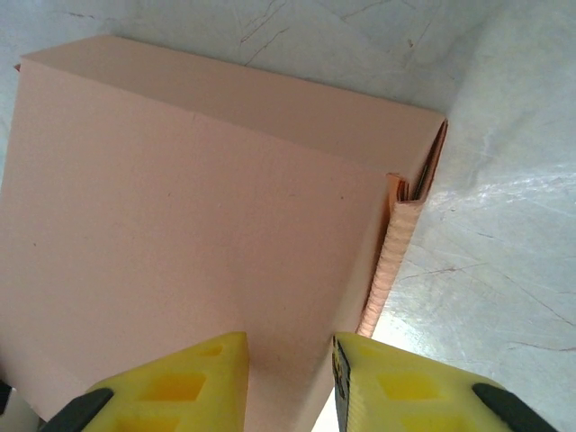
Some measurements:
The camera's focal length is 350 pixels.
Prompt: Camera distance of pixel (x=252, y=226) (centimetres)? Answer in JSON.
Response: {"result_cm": 9.2}

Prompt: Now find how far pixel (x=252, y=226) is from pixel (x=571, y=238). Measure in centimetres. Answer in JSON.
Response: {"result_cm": 9.9}

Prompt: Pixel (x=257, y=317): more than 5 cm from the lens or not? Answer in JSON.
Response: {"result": true}

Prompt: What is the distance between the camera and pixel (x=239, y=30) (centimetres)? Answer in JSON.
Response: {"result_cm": 12.4}

